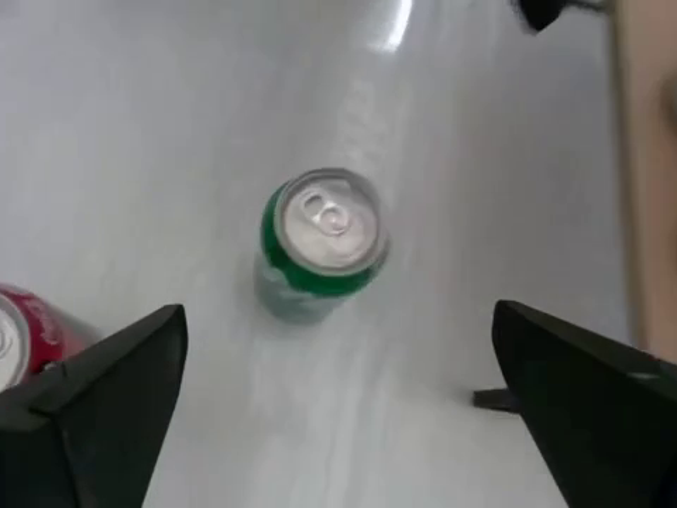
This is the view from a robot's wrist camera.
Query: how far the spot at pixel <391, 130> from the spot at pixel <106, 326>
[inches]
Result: 10.7 inches
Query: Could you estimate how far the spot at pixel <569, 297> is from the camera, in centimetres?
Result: 38.1 centimetres
